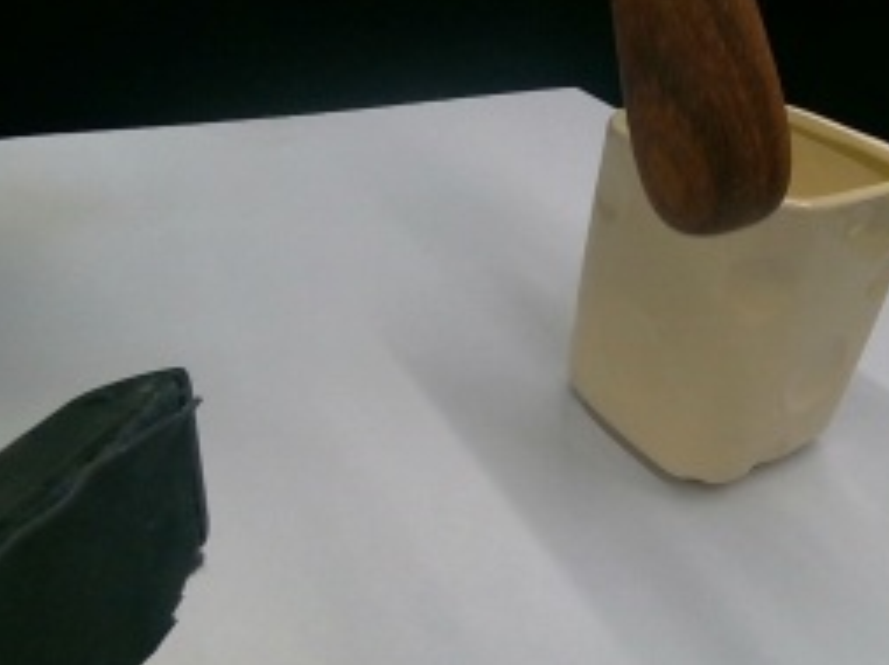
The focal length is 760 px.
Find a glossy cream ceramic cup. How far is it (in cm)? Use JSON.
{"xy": [726, 316], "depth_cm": 21.6}
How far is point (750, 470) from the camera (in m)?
0.26
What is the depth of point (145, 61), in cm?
61.3
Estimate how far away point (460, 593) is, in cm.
21.7
